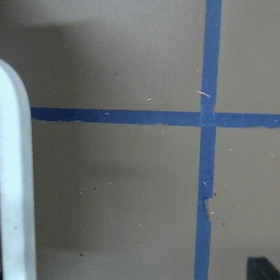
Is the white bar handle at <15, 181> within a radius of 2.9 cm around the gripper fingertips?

No

